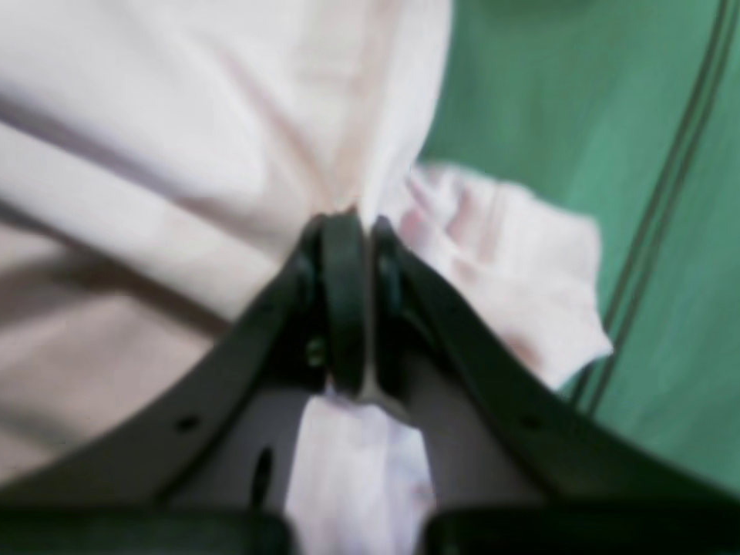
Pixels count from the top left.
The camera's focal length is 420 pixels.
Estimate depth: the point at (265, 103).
approximately 0.129m
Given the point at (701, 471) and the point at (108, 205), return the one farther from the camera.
the point at (701, 471)
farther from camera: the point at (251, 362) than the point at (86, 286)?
no
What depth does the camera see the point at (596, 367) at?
approximately 0.157m
